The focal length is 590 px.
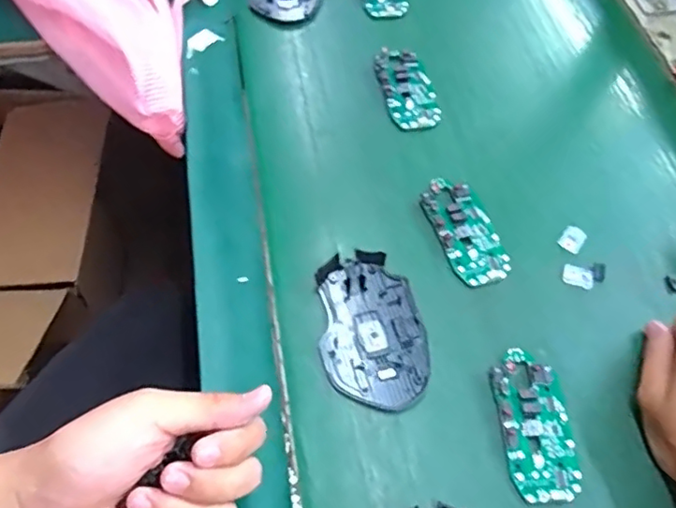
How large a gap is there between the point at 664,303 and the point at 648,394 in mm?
89

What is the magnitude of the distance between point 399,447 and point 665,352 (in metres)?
0.19

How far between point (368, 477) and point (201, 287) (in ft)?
0.57

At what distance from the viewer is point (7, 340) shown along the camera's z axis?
706 millimetres

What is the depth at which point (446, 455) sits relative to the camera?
37.9 cm

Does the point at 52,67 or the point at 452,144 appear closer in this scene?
the point at 452,144

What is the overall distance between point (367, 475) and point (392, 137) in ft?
0.93

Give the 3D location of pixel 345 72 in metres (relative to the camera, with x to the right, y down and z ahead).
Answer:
(0.008, -0.173, 0.558)

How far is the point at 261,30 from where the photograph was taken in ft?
1.91

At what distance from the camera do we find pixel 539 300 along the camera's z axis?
44.0cm

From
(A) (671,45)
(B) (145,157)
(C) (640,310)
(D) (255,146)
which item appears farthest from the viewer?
(B) (145,157)

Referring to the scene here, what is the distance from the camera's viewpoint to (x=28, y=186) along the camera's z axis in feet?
3.08

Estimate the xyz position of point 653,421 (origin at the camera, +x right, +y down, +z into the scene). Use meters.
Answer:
(0.203, 0.108, 0.377)

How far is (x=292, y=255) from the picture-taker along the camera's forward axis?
17.54 inches

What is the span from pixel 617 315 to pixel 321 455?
0.24 metres

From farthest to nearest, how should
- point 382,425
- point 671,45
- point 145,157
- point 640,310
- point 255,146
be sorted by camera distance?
1. point 145,157
2. point 671,45
3. point 255,146
4. point 640,310
5. point 382,425

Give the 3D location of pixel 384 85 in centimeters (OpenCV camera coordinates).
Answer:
(4.3, -15.6, 54.4)

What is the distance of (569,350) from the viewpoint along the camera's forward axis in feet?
1.39

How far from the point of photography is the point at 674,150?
0.52 metres

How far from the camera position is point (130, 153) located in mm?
934

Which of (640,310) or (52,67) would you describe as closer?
(640,310)

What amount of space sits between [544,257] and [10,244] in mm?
812
